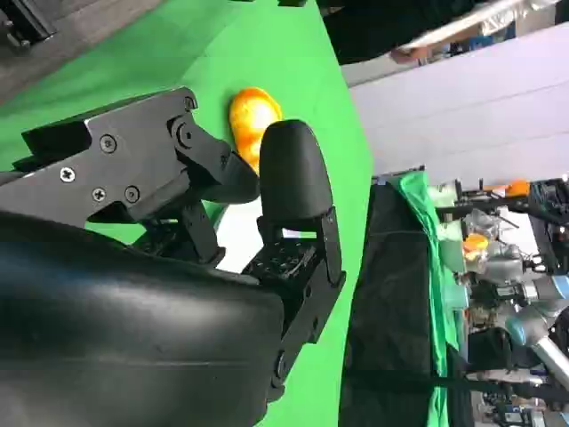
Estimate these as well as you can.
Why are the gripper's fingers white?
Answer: They aren't white; they're black.
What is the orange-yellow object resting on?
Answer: The orange-yellow object is on the green surface.
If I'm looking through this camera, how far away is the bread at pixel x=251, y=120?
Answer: 37 cm
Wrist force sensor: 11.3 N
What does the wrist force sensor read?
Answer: 11.3 N
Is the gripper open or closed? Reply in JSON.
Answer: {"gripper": "open"}
